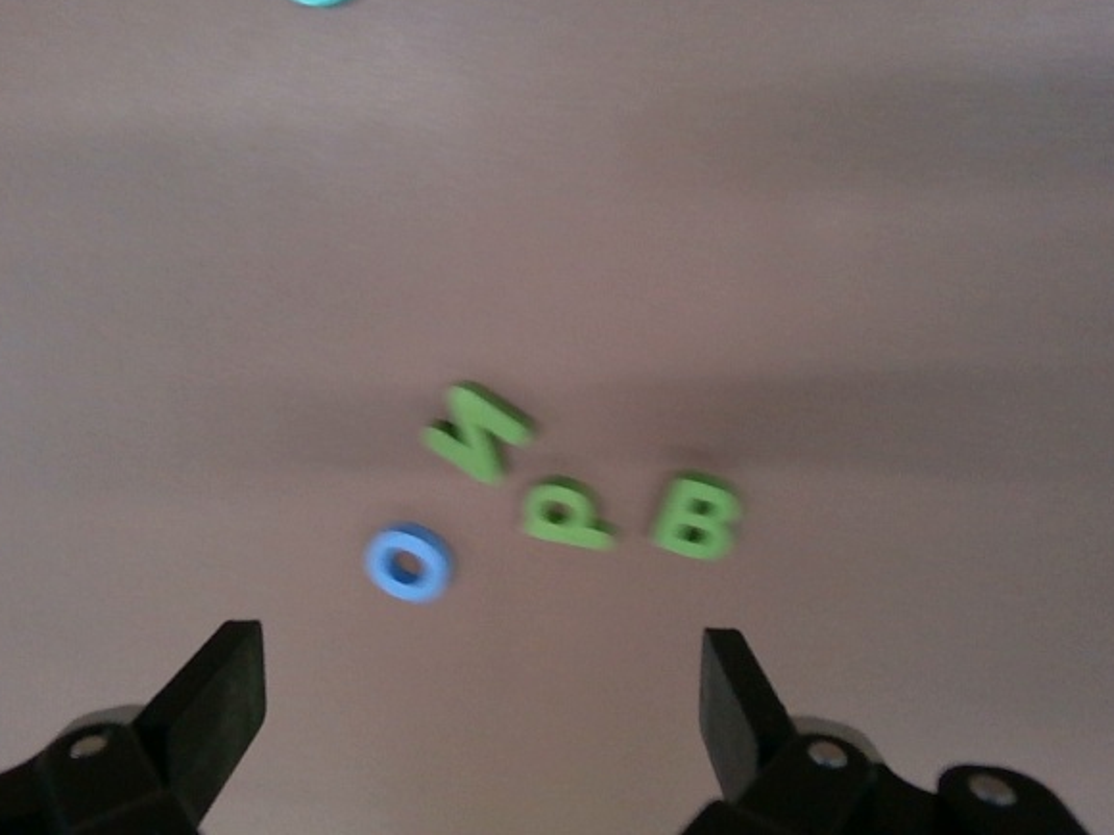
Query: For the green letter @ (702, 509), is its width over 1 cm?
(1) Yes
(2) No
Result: 1
